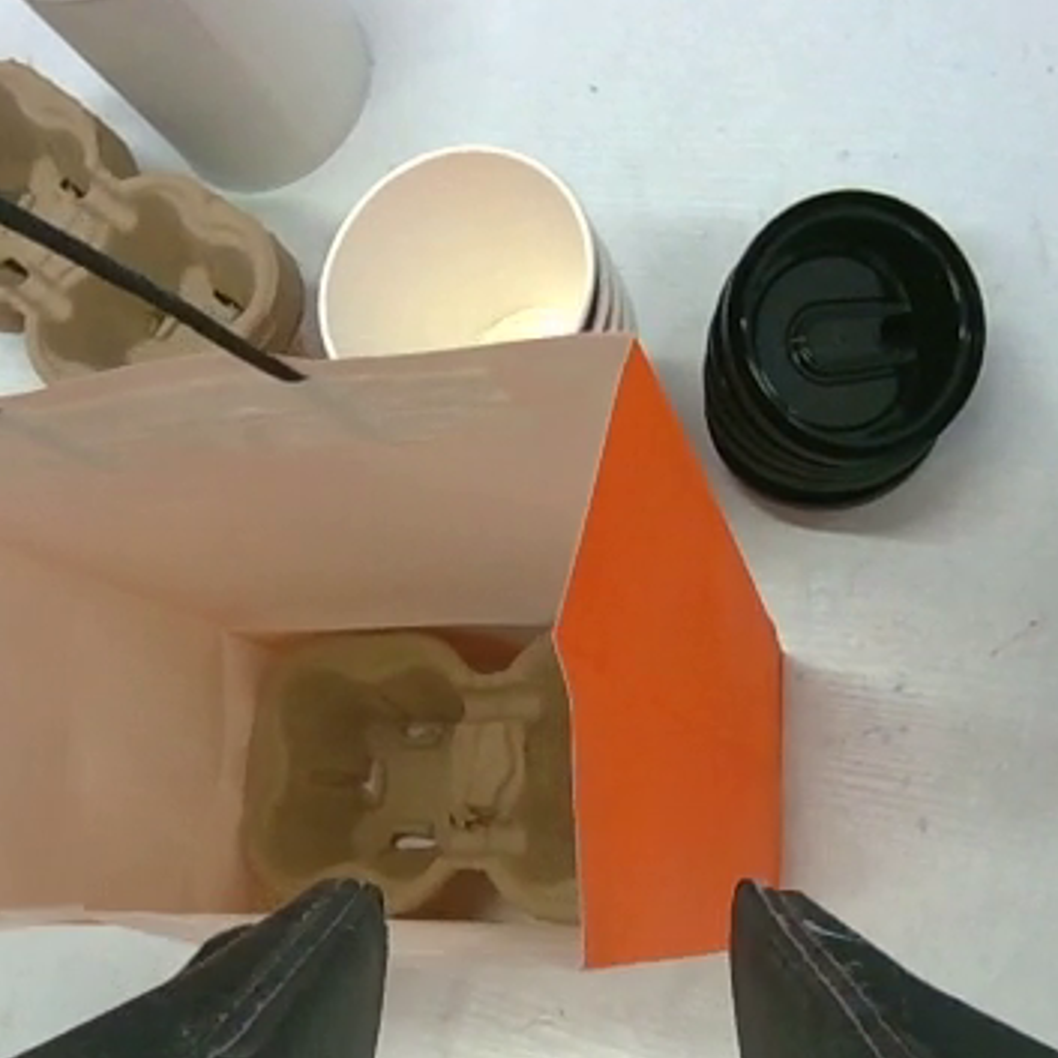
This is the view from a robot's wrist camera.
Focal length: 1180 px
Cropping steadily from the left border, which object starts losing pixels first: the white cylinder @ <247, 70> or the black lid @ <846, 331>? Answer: the white cylinder
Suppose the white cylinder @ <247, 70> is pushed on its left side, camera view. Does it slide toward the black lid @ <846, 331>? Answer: yes
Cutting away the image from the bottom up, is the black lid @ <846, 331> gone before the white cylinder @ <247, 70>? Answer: yes
